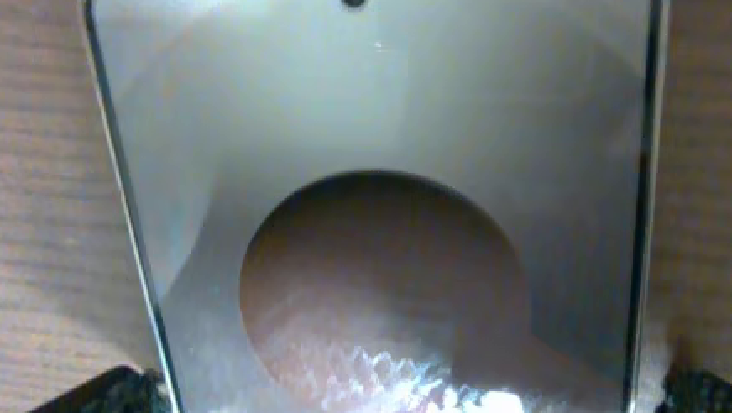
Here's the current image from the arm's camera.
distance from camera to the spot at (554,254) = 3.3 inches
the spot at (225,294) ↔ the spot at (86,339) distance = 1.2 inches
straight-line distance the spot at (195,7) to the spot at (46,31) = 0.9 inches
camera depth of the spot at (195,7) = 3.2 inches
true distance the spot at (554,254) to the spot at (378,81) = 1.5 inches
estimated depth of the spot at (46,59) = 3.5 inches
the spot at (46,31) distance from viewpoint = 3.4 inches
